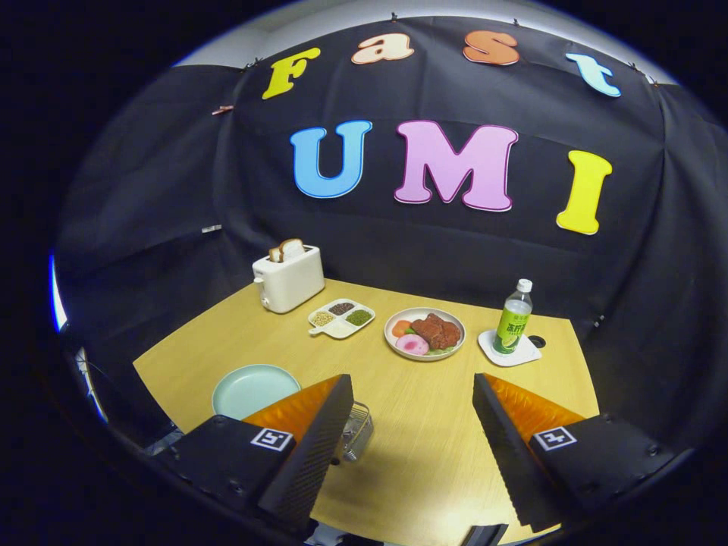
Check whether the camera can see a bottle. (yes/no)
yes
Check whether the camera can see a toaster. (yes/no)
yes
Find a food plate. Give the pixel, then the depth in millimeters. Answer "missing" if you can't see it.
<425, 334>, 566 millimeters
